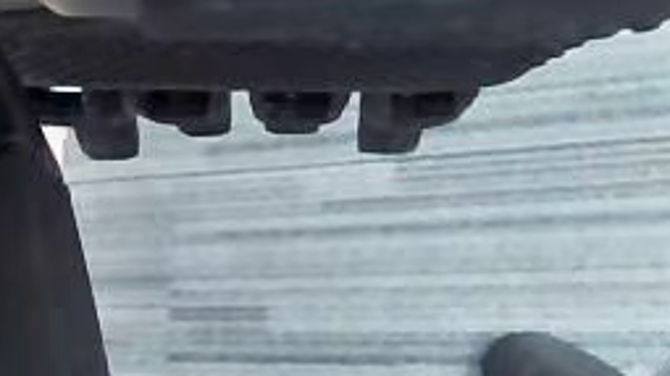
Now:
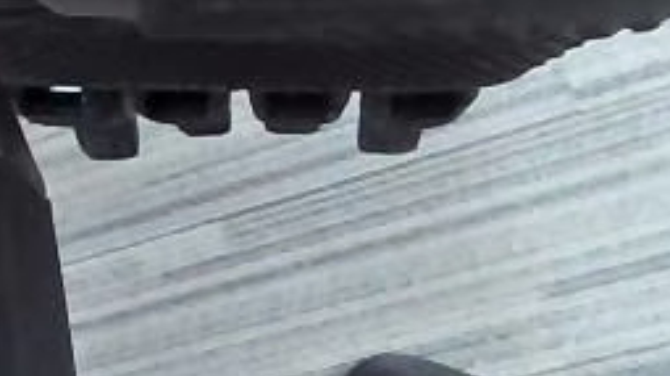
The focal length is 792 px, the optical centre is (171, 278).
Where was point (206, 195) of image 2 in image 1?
hidden
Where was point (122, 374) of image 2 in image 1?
[260, 289]
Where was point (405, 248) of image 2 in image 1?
[588, 230]
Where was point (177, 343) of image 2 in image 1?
[322, 273]
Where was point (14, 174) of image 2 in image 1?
on the gripper
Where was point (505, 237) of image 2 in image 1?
out of view
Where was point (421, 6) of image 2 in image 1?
on the gripper
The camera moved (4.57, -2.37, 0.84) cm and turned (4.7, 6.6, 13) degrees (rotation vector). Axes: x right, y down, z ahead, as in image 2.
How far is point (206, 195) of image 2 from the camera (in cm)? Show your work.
Match in image 1: hidden, so can't triangulate
Depth ≈ 65.6 cm
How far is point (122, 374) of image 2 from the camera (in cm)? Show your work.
Match in image 1: (260, 289)
Lens distortion: small
Corrected for the turn = (260, 289) rotated by (-4.7, -6.6, -13) degrees = (177, 343)
Disparity in x = 177 - 122 = 55 px
Pixels from centre = 177 - 171 = 6 px
Depth = (focal length * move right - pixels from centre * move ahead) / disparity = (792 * 4.57 - 6 * 0.84) / 55 = (3619.44 - 5.04) / 55 = 3614.4 / 55 = 65.7 cm
